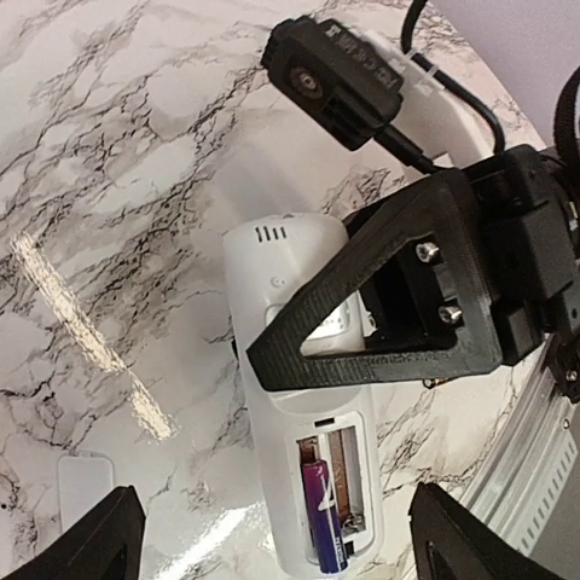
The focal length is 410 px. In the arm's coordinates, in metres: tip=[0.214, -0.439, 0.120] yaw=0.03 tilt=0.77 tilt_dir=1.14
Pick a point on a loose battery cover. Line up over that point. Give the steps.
Loose battery cover: at (86, 485)
Where the gripper would land: (190, 457)
Error right in the image ~ -0.053 m
Error up in the image ~ -0.014 m
Image right, in the arm's axes = (cos(yaw), sin(yaw)) = (cos(0.03), sin(0.03)) = (1.000, 0.030)
Image up, in the arm's axes = (-sin(yaw), cos(yaw)) = (-0.030, 1.000)
Move = error right * image right + error up * image up = -0.053 * (1.000, 0.030) + (-0.014) * (-0.030, 1.000) = (-0.053, -0.016) m
Goal = tip + move = (0.214, -0.439) + (-0.053, -0.016) = (0.161, -0.455) m
Length of the move = sqrt((-0.053)**2 + (-0.016)**2) = 0.055 m
Lined up before moving (within 0.02 m)? 0.055 >= 0.02, so no
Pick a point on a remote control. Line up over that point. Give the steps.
Remote control: at (270, 272)
Where the gripper would land: (190, 457)
Error right in the image ~ 0.006 m
Error up in the image ~ 0.068 m
Image right, in the arm's axes = (cos(yaw), sin(yaw)) = (cos(0.03), sin(0.03)) = (1.000, 0.030)
Image up, in the arm's axes = (-sin(yaw), cos(yaw)) = (-0.030, 1.000)
Move = error right * image right + error up * image up = 0.006 * (1.000, 0.030) + 0.068 * (-0.030, 1.000) = (0.004, 0.068) m
Goal = tip + move = (0.214, -0.439) + (0.004, 0.068) = (0.218, -0.371) m
Length of the move = sqrt(0.004**2 + 0.068**2) = 0.068 m
Lined up before moving (within 0.02 m)? 0.068 >= 0.02, so no
